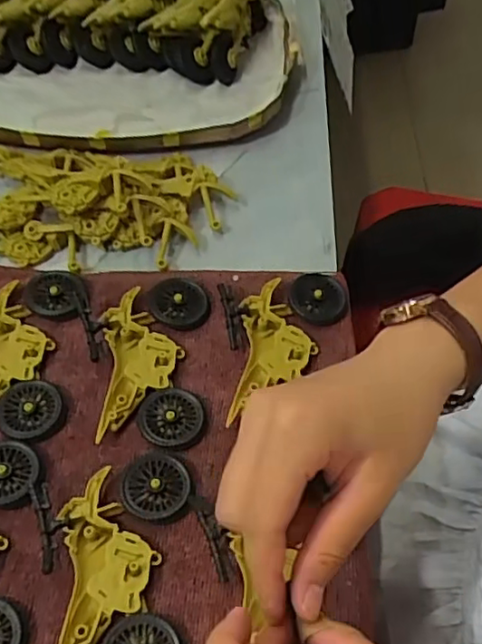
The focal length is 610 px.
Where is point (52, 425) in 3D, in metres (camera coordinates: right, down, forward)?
(-0.107, 0.059, 0.344)

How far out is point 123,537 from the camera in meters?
0.301

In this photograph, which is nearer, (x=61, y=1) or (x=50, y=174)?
(x=50, y=174)

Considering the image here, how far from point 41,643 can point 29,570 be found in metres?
0.036

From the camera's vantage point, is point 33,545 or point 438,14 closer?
point 33,545

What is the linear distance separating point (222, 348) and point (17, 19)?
13.84 inches

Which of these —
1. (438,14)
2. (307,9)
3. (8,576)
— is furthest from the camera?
(438,14)

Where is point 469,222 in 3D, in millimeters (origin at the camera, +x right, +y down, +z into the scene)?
(294, -125, 779)

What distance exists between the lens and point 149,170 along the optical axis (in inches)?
18.59

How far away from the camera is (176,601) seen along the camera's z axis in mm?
287

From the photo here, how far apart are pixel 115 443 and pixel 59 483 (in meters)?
0.036

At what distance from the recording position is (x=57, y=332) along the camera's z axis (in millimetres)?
389

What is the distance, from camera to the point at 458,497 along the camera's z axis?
1.208 ft

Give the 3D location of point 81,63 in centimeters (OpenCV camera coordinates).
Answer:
(-13.7, -22.1, 55.9)

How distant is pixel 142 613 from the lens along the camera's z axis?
0.281 meters

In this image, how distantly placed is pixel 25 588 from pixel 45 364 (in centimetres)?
13.4

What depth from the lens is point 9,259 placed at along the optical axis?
0.434 m

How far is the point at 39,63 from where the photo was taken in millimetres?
552

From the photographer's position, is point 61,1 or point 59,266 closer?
point 59,266

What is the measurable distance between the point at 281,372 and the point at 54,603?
172 millimetres

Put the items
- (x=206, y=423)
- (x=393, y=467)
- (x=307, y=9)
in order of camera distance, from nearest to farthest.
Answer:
(x=393, y=467) < (x=206, y=423) < (x=307, y=9)

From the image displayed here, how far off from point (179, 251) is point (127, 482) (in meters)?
0.184

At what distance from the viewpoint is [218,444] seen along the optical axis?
339 millimetres
